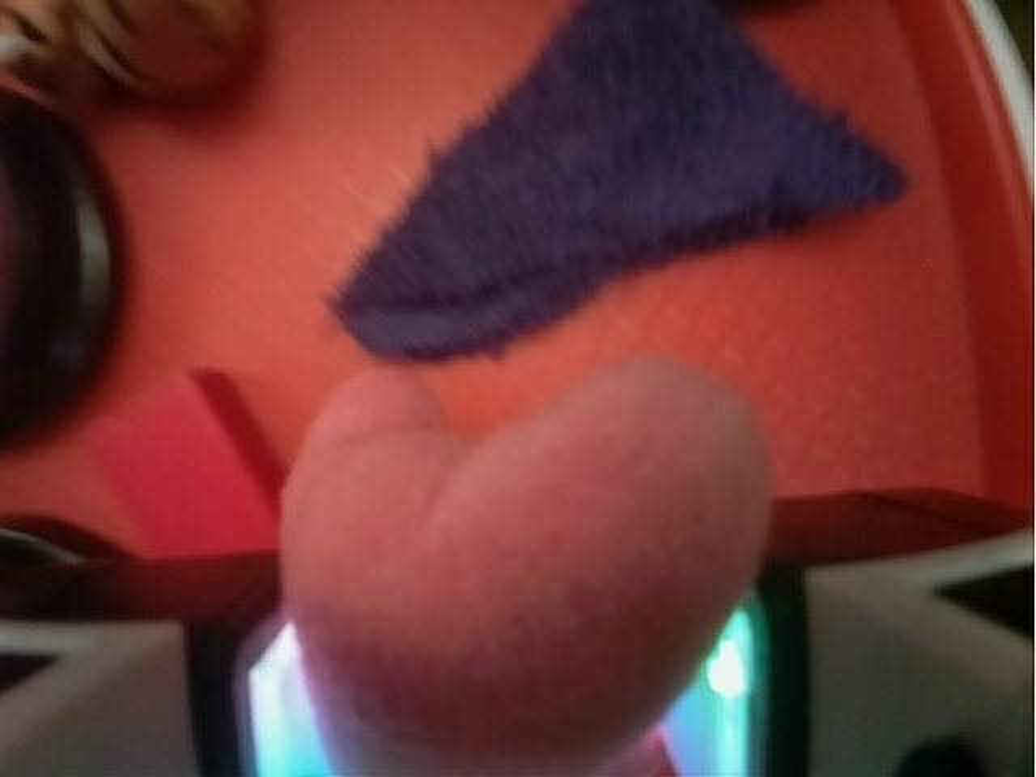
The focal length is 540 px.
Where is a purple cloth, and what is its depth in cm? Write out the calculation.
Position in the image: (649, 144)
Endpoints: (545, 52), (629, 271)
Size in the image = sqrt((629 - 545)**2 + (271 - 52)**2) = 235 px
True size ~ 4.6 cm
Distance from the camera = focal length * true size / size in the image = 540 * 4.6 / 235 = 10.6 cm
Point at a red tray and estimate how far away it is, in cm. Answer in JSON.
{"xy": [876, 331], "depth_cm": 12.5}
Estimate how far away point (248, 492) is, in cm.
10.9
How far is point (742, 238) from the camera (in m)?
0.118
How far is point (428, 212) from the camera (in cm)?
10.3
